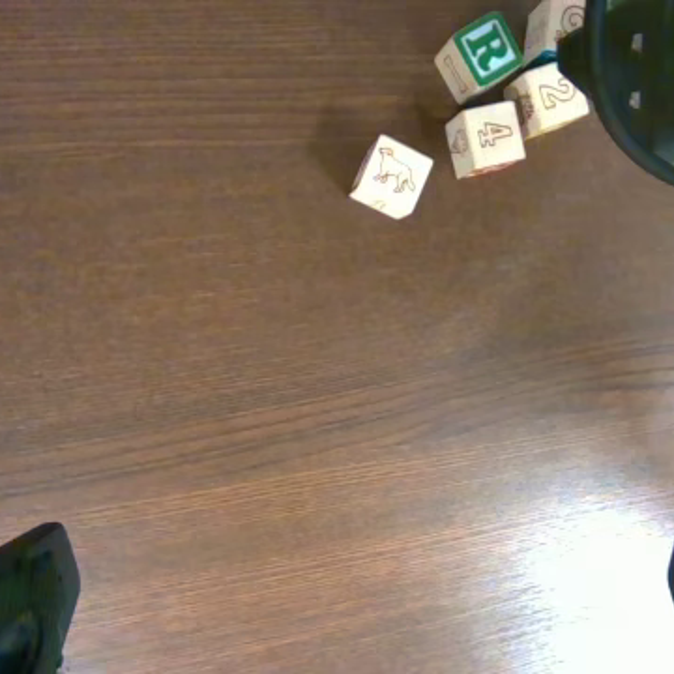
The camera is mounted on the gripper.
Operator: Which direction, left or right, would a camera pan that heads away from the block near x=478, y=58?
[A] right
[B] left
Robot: [B]
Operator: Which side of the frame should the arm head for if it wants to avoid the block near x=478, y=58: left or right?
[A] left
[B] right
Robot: [A]
